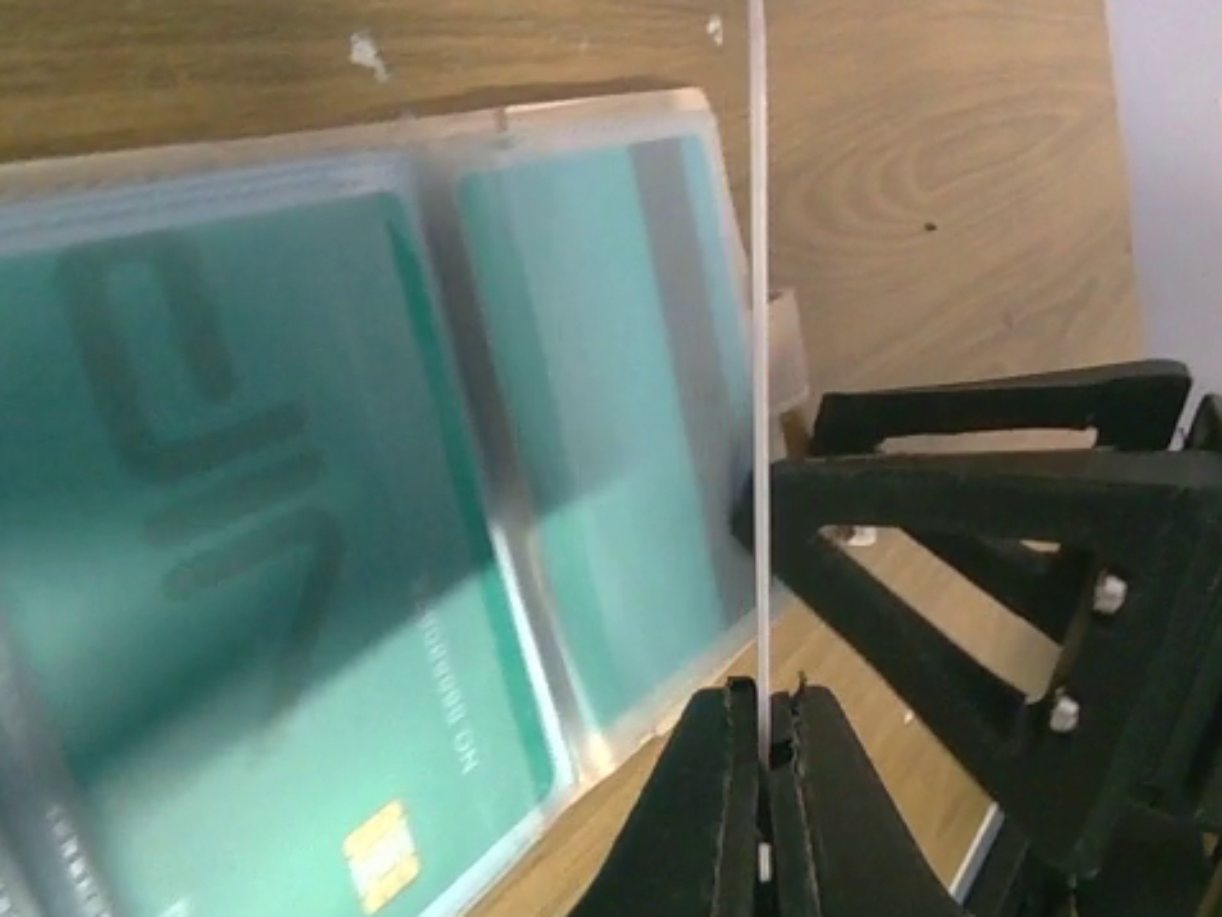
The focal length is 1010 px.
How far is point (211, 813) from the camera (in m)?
0.10
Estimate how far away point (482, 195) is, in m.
0.14
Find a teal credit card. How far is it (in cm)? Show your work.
Location: (208, 439)
Endpoints: (9, 637), (483, 515)
Apparent span = √((483 - 9)² + (637 - 515)²) = 489 px
Physical span ≈ 5.4 cm
Depth = focal length × physical span / apparent span = 1010 × 5.4 / 489 = 11.2 cm
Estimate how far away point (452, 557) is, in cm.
12.9
